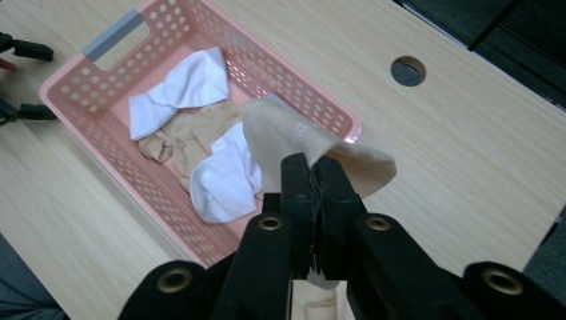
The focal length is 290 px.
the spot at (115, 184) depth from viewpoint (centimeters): 37
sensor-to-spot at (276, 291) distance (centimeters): 5
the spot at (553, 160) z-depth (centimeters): 37
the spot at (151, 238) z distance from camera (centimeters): 35
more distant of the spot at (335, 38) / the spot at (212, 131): spot at (335, 38)
